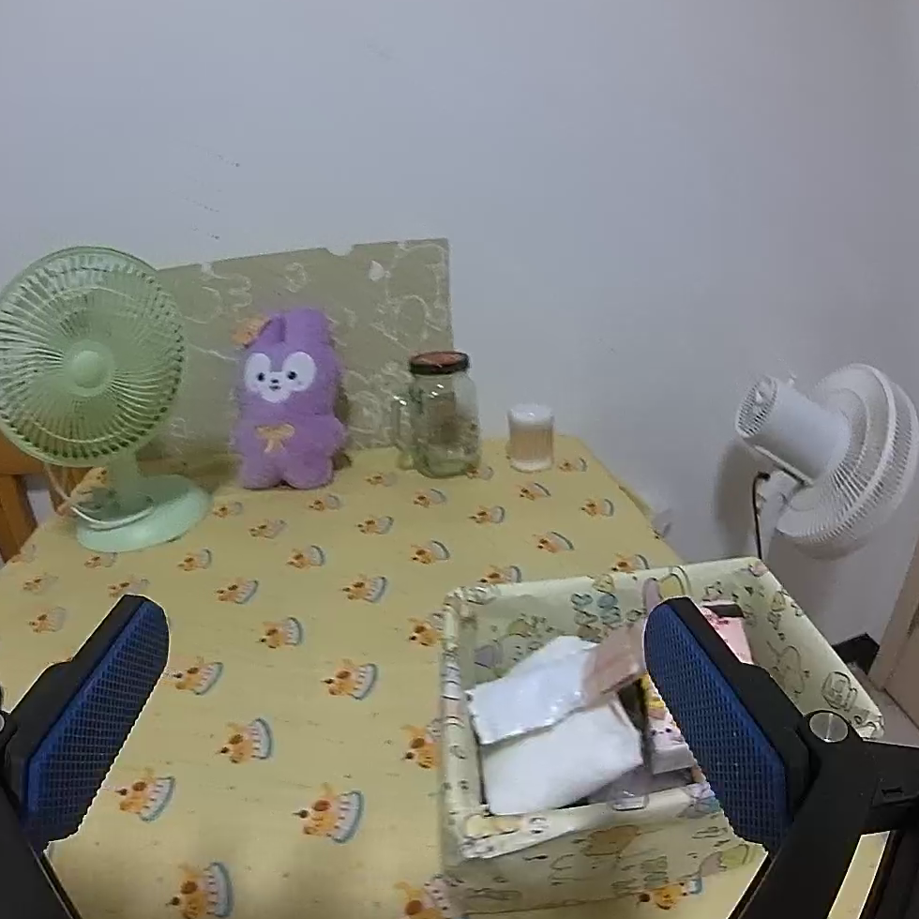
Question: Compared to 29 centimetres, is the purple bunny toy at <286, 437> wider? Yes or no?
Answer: no

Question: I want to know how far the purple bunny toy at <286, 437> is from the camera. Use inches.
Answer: Estimated at 27 inches.

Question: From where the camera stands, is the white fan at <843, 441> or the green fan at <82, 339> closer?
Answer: The nearer one is the green fan.

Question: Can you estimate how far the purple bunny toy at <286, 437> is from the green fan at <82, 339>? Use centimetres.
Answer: 28 centimetres

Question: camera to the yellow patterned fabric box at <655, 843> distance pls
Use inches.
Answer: It's 7 inches away.

